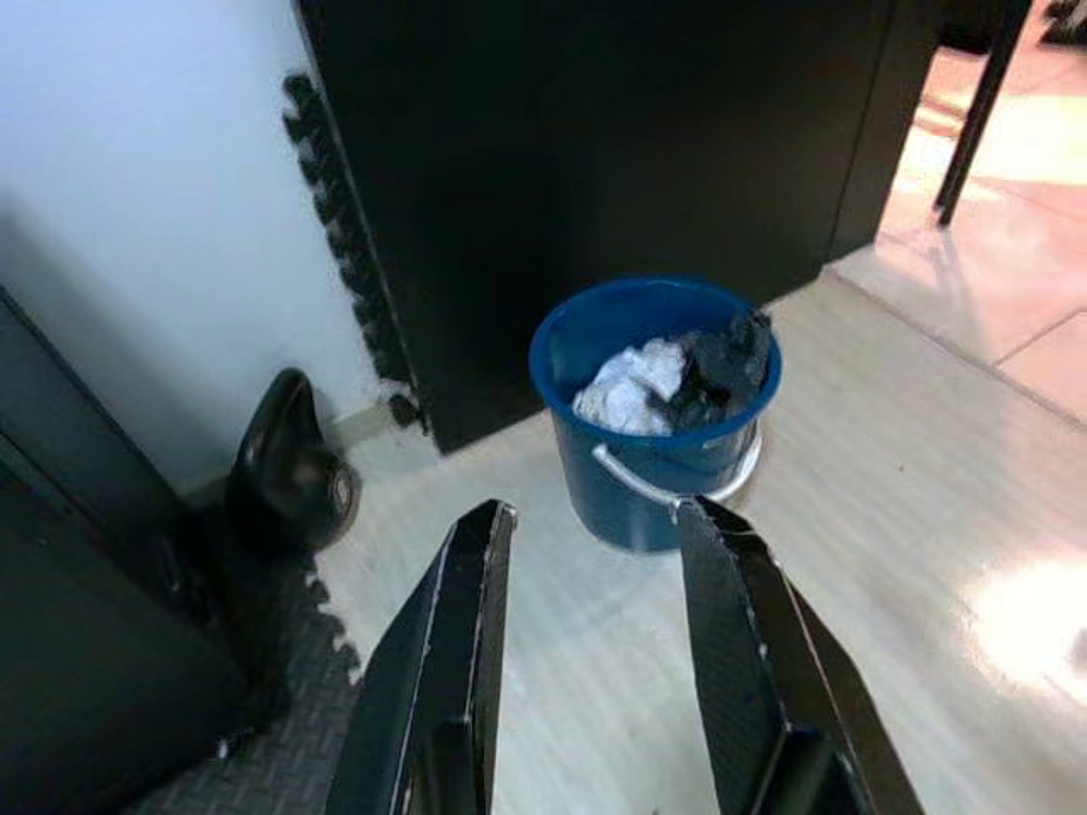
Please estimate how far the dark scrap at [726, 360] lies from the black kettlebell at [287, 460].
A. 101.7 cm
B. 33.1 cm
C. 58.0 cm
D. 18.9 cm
C.
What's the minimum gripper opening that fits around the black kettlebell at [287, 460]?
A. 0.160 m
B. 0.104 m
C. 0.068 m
A.
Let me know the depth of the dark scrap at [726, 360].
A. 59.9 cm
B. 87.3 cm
B.
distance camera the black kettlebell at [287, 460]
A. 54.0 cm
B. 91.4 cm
B.
